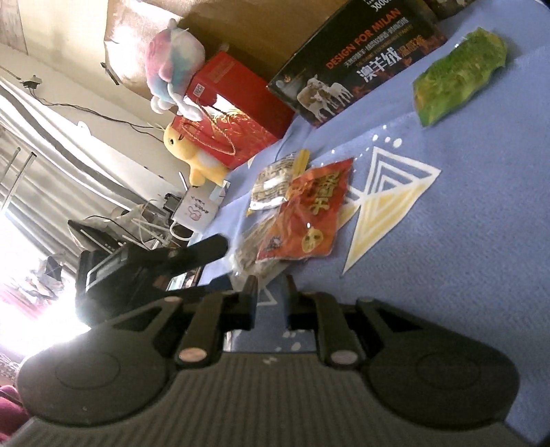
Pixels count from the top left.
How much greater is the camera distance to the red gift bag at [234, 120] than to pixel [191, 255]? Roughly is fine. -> 28 centimetres.
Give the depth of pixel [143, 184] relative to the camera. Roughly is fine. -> 93 centimetres.
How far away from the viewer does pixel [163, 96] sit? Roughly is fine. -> 42 centimetres.
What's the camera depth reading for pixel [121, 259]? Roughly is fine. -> 16 centimetres.
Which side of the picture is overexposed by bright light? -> The left side
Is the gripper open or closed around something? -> Open, with nothing held
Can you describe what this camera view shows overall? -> A black gripper reaches over a blue surface with pale triangle patterns, seen at a steep tilt. Several small packets in red, green and other colours lie on it, with a black printed box or bag, a red container and soft toys further back. Beyond the edge of the surface is a cluttered, brightly lit room.
